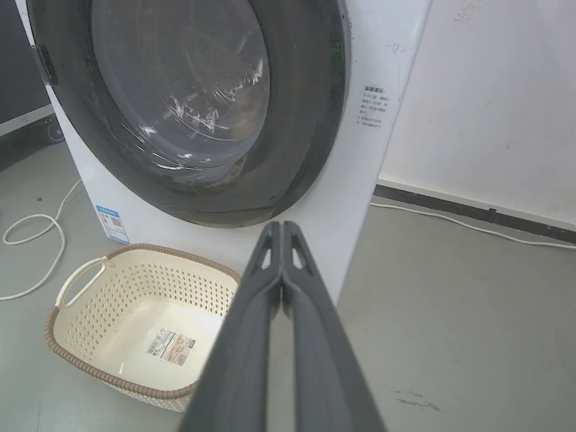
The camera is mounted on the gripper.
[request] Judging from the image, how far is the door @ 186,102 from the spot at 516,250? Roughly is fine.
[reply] 38 inches
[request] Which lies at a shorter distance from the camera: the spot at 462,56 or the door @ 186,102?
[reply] The door @ 186,102
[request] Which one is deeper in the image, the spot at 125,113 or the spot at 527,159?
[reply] The spot at 527,159
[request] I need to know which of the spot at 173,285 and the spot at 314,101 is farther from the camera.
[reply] The spot at 173,285
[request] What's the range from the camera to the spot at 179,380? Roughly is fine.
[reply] 21 inches
